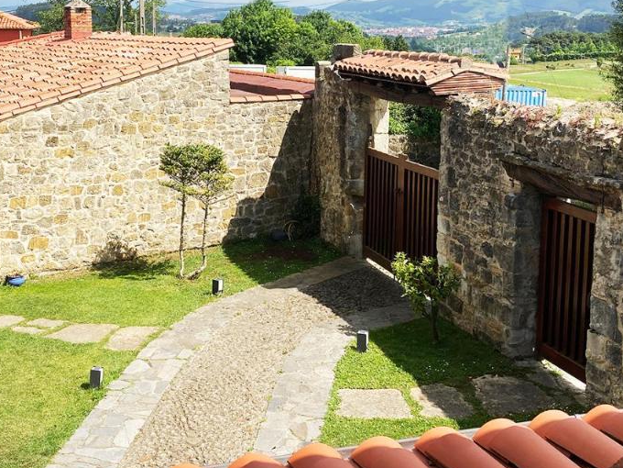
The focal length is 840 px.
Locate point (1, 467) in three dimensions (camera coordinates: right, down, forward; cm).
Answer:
(-281, 211, 767)

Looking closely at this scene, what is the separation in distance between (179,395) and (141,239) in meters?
5.62

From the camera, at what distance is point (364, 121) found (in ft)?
46.3

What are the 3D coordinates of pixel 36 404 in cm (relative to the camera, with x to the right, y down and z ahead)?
(-295, 182, 905)

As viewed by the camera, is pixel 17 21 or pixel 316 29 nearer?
pixel 17 21

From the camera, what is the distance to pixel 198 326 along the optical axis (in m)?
11.6

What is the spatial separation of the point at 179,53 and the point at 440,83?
17.6ft

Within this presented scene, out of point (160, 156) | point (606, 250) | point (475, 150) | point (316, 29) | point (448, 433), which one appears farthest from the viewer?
point (316, 29)

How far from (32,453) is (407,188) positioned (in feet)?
23.0

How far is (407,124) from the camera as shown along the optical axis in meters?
18.1

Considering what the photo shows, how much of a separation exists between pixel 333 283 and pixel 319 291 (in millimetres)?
460

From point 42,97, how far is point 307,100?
514 cm

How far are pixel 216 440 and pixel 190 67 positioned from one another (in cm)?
782

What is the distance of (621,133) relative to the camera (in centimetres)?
814

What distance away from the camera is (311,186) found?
16165 millimetres

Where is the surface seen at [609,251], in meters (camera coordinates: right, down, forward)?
(2.88, 0.16, 8.39)

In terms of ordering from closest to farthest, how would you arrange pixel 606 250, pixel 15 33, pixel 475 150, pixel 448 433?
pixel 448 433 < pixel 606 250 < pixel 475 150 < pixel 15 33

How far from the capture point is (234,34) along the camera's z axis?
51.9 metres

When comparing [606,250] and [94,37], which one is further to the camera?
[94,37]

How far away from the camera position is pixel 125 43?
52.7 ft

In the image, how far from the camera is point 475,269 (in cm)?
1077

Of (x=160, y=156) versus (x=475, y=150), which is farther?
(x=160, y=156)

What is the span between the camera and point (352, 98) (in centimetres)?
1404
